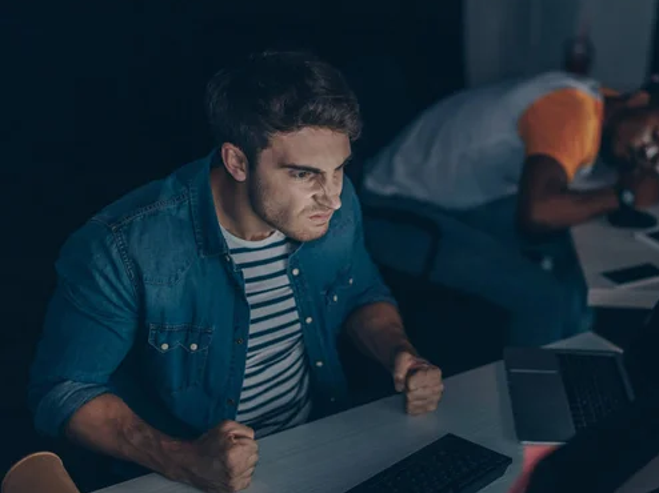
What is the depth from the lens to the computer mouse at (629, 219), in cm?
235.9
